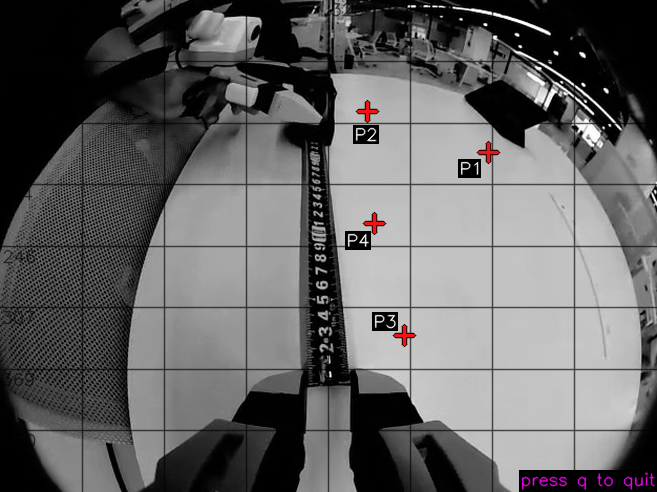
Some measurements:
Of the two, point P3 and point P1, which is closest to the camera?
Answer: Point P3.
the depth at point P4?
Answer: About 0.179 metres.
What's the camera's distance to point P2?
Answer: About 0.293 metres.
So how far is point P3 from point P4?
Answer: About 0.091 metres.
